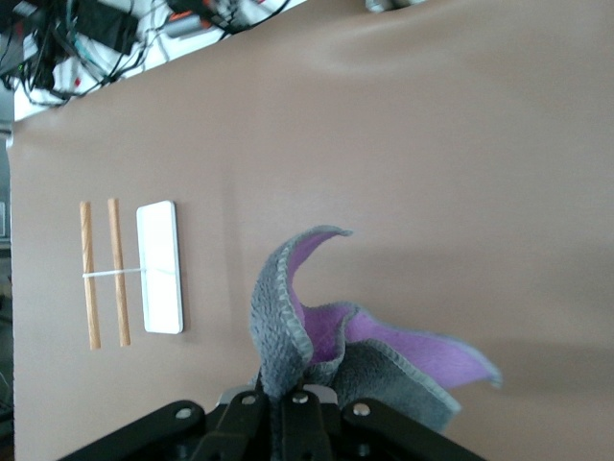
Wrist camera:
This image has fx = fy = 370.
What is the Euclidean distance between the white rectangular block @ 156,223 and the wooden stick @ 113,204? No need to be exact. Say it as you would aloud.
ten centimetres
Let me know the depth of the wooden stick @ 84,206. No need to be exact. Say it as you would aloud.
sixty-one centimetres
